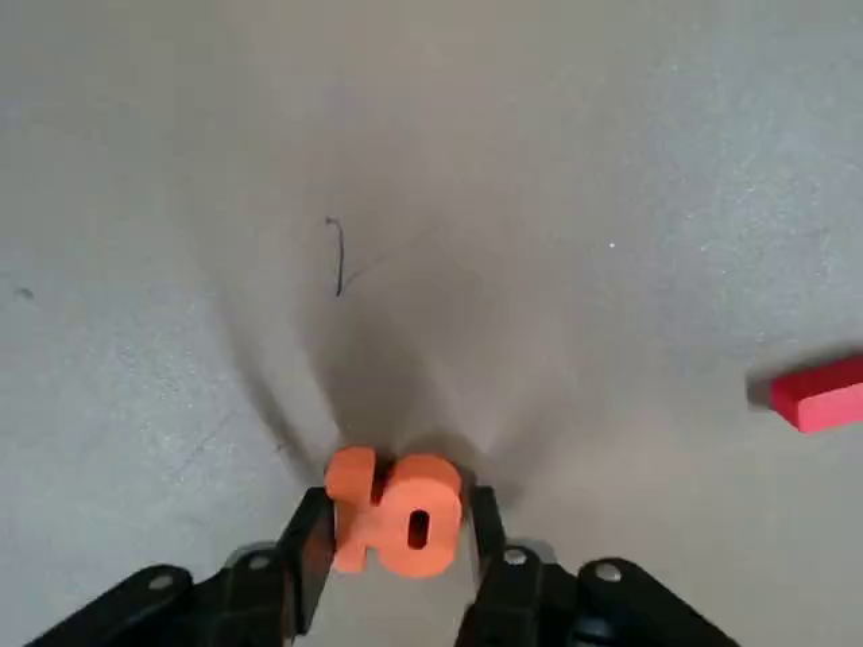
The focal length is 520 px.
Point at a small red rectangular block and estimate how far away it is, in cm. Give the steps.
Position in the image: (819, 398)
Edges: (814, 368), (828, 427)
Size in the image = √((828 − 814)² + (427 − 368)²) = 61 px
True size ≈ 1.6 cm
Distance = focal length × true size / size in the image = 520 × 1.6 / 61 = 13.6 cm
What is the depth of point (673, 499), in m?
0.163
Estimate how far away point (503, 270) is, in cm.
13.8
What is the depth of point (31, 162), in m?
0.129
